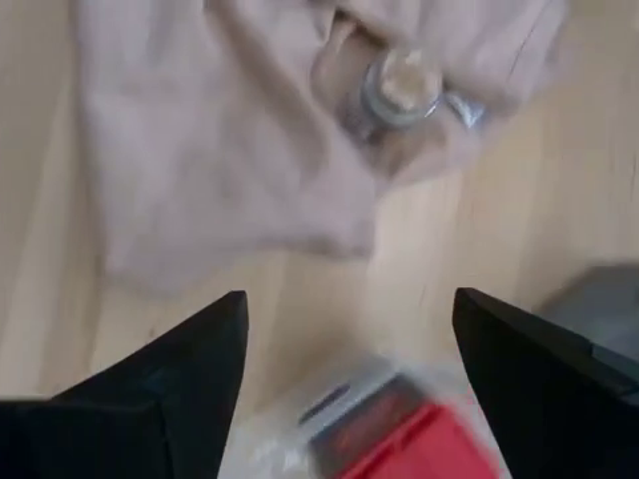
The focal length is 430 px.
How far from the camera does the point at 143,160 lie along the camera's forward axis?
209mm

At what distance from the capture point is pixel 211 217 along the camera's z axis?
209 mm

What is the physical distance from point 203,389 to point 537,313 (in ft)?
0.819

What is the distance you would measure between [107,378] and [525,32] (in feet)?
0.911

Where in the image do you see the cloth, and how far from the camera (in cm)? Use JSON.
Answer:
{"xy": [216, 148], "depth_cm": 21.9}

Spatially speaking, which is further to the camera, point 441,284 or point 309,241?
point 441,284

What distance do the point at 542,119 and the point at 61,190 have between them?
0.950ft

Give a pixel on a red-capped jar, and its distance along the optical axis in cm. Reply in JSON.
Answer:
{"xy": [414, 446], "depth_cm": 17.1}

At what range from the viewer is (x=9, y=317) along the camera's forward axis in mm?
224

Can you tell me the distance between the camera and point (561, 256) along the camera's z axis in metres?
0.275

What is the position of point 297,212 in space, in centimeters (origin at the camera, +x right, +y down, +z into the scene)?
(-1.1, -1.4, 21.7)

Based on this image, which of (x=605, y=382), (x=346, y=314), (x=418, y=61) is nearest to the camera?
(x=605, y=382)

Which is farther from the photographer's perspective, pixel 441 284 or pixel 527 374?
pixel 441 284

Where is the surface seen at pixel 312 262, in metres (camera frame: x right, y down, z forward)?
(-0.005, 0.013, 0.249)

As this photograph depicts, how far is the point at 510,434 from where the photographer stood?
0.270ft

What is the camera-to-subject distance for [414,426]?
17.3 centimetres

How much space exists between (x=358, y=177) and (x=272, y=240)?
56 mm

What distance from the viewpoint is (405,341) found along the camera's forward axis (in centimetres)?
25.8

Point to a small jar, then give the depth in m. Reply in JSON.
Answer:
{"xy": [401, 85], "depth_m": 0.197}

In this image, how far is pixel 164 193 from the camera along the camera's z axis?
0.682ft
